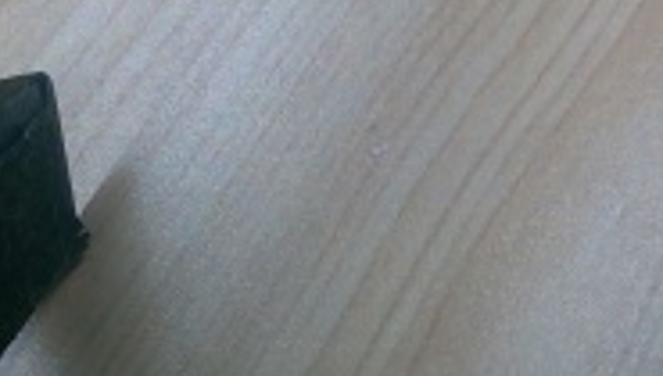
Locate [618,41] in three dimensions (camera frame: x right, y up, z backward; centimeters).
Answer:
(3.9, 2.0, -10.1)

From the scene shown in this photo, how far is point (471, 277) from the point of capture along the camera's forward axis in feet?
0.307

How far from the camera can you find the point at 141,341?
95 mm

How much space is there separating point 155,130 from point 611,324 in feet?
0.201

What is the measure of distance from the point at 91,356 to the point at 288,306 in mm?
23

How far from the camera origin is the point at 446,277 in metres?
0.094

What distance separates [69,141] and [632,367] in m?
0.075

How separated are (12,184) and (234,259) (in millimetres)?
29

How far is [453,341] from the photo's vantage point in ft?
0.301

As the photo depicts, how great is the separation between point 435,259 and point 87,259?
0.138 ft

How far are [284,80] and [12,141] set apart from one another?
38 mm

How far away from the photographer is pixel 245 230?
9.7 centimetres

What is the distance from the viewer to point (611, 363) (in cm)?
9.0

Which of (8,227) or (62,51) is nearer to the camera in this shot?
(8,227)

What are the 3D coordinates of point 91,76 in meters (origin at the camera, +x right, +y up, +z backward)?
(-0.032, 0.015, -0.105)

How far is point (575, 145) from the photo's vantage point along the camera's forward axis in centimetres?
9.8

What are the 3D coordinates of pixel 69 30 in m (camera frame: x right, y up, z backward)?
(-0.035, 0.022, -0.108)

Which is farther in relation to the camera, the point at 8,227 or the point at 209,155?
the point at 209,155

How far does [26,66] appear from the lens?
10.6 cm

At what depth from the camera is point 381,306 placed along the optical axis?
94 millimetres

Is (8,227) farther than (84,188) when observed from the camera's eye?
No
